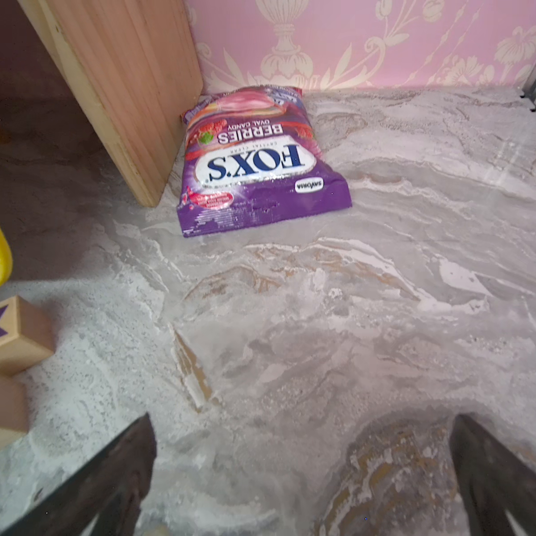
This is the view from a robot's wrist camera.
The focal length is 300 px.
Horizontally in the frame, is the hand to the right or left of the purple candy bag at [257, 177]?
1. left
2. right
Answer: 2.
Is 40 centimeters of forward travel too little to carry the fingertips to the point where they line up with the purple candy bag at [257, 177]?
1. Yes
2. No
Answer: 2.
